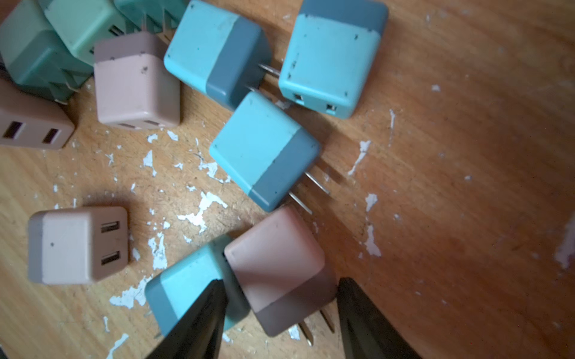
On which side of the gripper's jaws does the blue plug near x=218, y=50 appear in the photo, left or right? left
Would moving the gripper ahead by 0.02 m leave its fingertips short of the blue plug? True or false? true
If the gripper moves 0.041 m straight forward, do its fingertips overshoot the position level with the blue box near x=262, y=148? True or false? true
